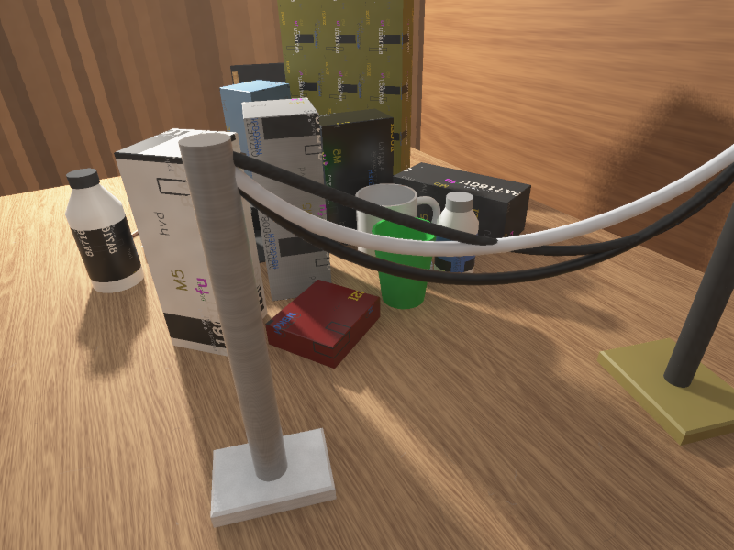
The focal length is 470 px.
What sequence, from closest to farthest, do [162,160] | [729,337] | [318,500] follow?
[318,500] → [162,160] → [729,337]

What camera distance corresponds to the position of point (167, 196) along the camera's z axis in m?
0.380

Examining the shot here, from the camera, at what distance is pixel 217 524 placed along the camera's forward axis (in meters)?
0.311

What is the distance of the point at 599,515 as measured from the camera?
31.4cm

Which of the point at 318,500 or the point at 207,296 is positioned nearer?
the point at 318,500

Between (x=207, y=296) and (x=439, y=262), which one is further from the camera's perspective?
(x=439, y=262)

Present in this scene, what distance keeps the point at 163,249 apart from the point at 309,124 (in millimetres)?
177

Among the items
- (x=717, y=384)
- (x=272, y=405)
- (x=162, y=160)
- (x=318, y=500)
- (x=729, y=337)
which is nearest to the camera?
(x=272, y=405)

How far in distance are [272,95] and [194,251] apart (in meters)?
0.395

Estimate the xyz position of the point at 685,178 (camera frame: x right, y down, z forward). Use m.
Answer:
(0.197, -0.060, 0.291)

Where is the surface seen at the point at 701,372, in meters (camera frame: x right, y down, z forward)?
(0.286, 0.084, 0.404)

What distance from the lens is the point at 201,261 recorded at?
40.5 centimetres

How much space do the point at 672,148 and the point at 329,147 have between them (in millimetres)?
513

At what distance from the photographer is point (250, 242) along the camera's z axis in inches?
18.28

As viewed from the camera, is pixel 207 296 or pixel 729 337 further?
pixel 729 337

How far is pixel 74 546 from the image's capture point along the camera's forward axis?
1.000 feet

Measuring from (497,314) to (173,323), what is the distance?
1.088 feet

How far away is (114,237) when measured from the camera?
0.538 meters

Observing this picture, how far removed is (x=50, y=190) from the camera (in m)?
0.870

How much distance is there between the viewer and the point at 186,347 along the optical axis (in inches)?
18.55

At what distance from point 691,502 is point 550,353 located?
160mm

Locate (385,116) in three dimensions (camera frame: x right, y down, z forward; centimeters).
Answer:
(2.4, -20.0, 59.6)

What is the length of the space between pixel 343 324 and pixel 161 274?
17.3 centimetres
